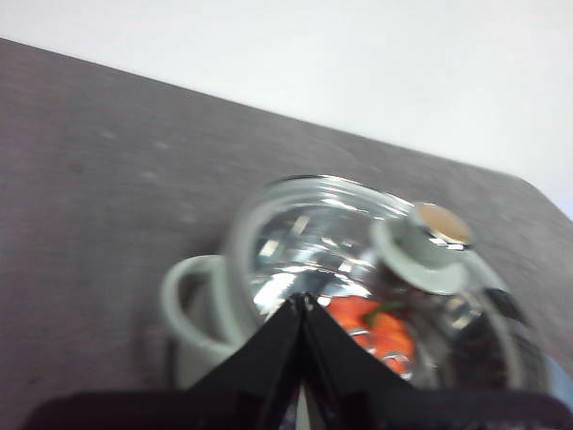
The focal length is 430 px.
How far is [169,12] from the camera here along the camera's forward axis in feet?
2.191

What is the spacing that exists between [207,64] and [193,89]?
0.171 ft

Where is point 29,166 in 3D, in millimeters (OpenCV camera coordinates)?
(-265, -50, 458)

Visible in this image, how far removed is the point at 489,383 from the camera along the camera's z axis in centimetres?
30.9

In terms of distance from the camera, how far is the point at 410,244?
0.269m

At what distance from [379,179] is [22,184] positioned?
1.806 feet

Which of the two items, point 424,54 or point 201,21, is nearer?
point 201,21

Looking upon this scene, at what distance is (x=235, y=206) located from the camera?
54.2cm

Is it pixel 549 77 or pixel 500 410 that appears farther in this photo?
pixel 549 77

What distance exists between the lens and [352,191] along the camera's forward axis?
0.383m

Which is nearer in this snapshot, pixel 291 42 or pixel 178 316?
pixel 178 316

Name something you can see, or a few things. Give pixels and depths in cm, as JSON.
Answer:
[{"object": "steamer", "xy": [238, 298], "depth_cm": 24.6}, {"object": "lid", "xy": [313, 239], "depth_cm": 37.5}, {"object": "orange pumpkin", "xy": [378, 332], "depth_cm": 32.6}]

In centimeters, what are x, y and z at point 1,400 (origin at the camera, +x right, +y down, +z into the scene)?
(-18.4, 12.0, 28.3)

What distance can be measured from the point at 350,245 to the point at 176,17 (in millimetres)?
488

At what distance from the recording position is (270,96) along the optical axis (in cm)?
80.2

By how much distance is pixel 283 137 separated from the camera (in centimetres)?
75.5

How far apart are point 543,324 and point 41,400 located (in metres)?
0.625

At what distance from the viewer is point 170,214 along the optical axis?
1.591 ft
